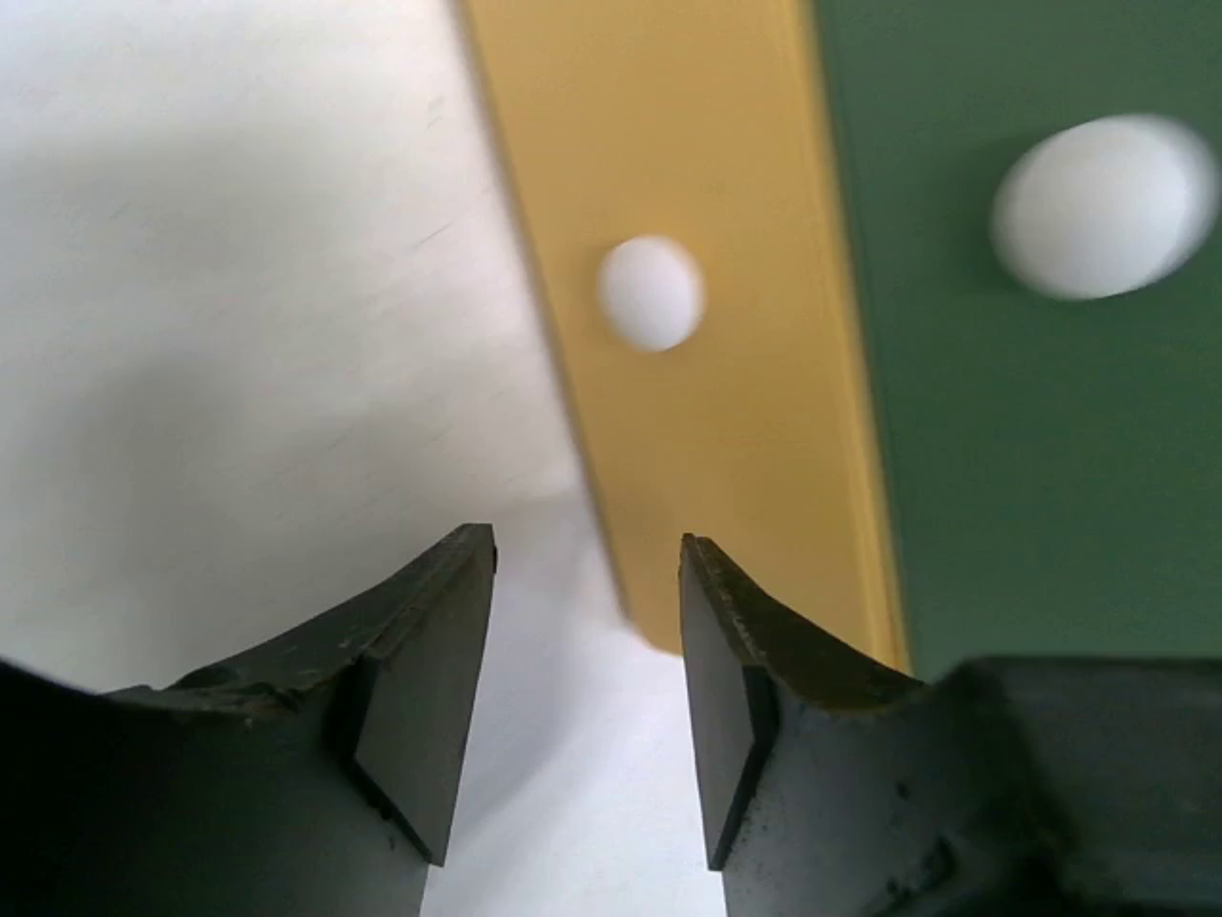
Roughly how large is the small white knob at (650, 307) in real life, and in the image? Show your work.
Physical span: about 2.2 cm
Endpoints: (650, 235), (650, 350)
Apparent span = 350 - 235 = 115 px
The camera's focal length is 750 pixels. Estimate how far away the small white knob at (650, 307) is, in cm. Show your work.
Distance = focal length * physical span / apparent span = 750 * 2.2 / 115 = 14.3 cm
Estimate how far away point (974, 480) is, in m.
0.122
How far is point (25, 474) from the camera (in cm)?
10.7
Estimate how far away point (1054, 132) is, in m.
0.094
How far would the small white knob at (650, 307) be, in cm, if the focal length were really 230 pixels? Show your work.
Distance = focal length * physical span / apparent span = 230 * 2.2 / 115 = 4.4 cm
